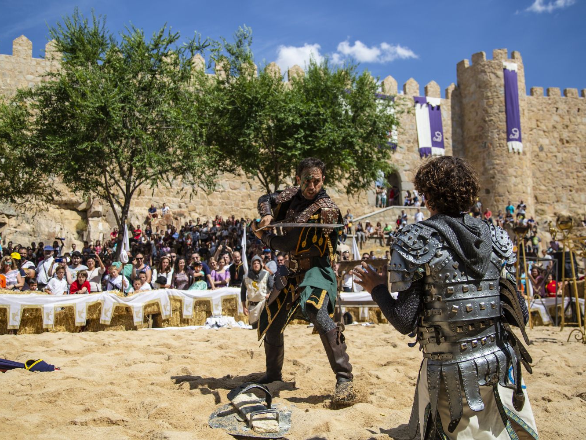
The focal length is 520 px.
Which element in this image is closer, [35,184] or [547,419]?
[547,419]

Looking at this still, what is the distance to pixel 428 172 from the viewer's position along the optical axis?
240 cm

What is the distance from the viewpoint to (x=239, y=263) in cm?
1053

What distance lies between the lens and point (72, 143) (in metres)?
12.4

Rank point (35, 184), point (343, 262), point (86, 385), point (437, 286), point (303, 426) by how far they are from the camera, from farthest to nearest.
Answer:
point (35, 184) → point (343, 262) → point (86, 385) → point (303, 426) → point (437, 286)

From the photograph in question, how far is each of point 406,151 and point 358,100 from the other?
13.2m

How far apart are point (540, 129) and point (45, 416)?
106ft

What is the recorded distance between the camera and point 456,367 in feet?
7.31

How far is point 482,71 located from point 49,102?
23.7m

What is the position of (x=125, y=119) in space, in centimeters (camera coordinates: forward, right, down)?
(1273, -418, -250)

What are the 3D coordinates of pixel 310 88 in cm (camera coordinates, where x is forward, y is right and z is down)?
(1712, 57, -437)

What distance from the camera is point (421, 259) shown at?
2.21 metres

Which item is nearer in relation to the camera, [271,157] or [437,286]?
[437,286]

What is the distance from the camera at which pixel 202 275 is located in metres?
9.67

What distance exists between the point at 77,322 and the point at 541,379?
6.13m

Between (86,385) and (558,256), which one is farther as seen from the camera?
(558,256)

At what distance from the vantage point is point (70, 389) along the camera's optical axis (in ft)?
13.0

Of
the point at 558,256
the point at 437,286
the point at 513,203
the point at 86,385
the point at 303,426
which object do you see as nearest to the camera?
the point at 437,286

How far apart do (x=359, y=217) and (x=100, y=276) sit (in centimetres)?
1678

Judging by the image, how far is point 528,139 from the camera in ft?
96.7

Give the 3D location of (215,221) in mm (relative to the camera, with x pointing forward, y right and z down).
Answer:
(19445, -2931, 58)

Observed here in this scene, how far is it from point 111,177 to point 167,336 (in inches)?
288

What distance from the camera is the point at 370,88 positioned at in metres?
17.4
